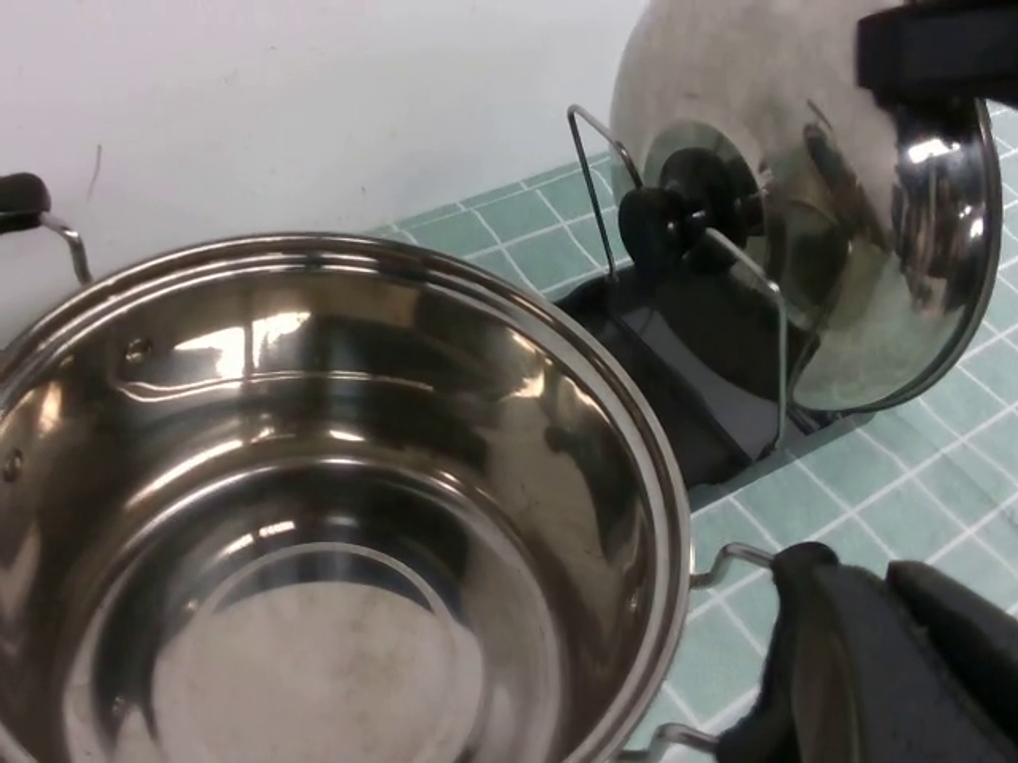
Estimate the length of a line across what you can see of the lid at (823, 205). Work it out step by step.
Actual size ≈ 15.4 cm
Edge pixels: (619, 205), (999, 205)
Apparent size = 999 - 619 = 380 px
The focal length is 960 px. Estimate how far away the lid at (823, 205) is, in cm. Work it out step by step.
Distance from the camera = focal length × actual size / apparent size = 960 × 15.4 / 380 = 38.9 cm
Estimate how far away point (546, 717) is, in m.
0.377
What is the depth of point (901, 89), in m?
0.336
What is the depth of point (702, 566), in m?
0.465
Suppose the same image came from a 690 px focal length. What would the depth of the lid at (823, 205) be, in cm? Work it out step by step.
Distance from the camera = focal length × actual size / apparent size = 690 × 15.4 / 380 = 28.0 cm
